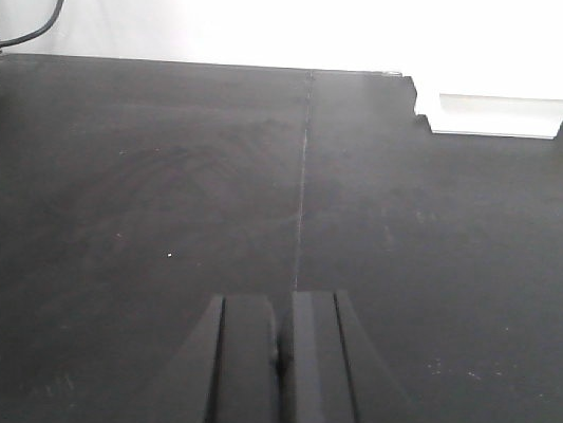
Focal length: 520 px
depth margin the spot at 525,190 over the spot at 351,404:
0.396 metres
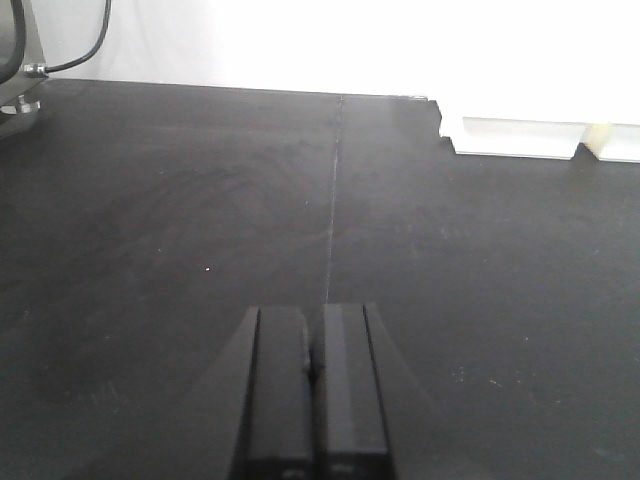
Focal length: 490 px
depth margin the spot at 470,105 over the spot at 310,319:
0.180 metres
